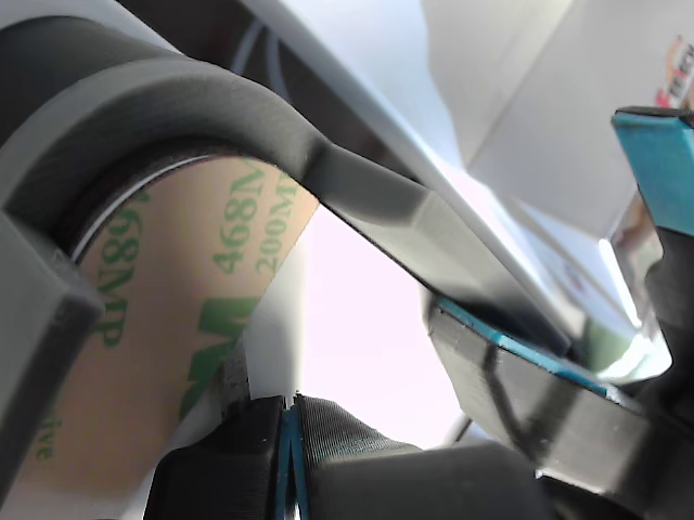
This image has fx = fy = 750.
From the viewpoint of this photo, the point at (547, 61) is 333 mm away.
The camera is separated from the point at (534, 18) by 321 mm.
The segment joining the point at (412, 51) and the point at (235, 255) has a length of 191 mm.
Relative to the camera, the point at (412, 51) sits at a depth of 274 mm.
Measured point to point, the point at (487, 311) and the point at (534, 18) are 225 mm apart.
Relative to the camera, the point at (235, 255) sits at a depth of 106 mm.
